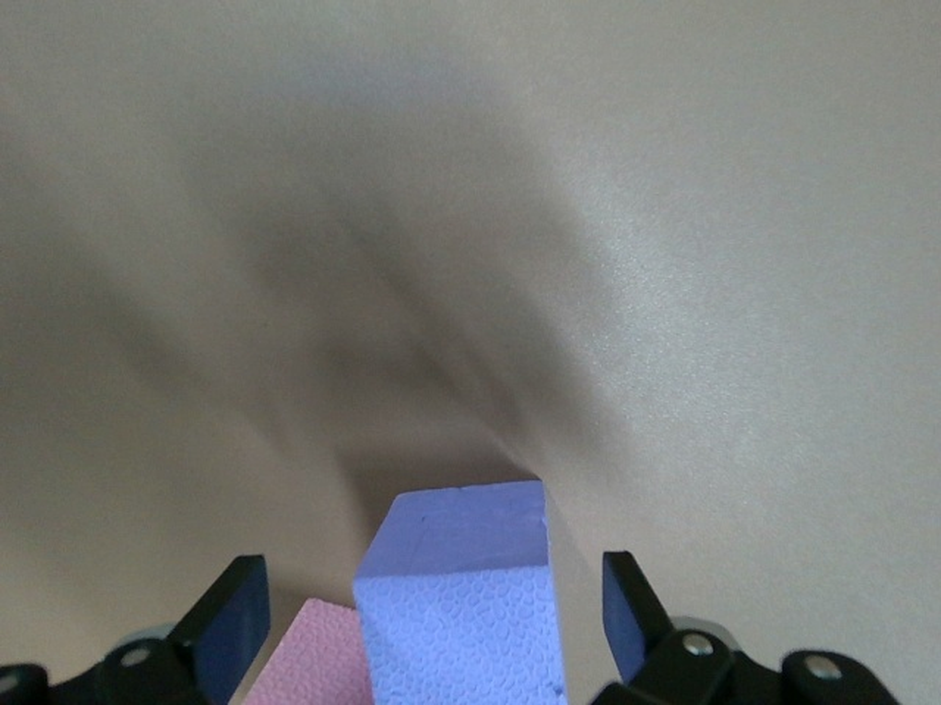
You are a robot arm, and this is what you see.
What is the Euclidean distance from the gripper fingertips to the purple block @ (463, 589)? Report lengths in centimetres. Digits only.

1.2

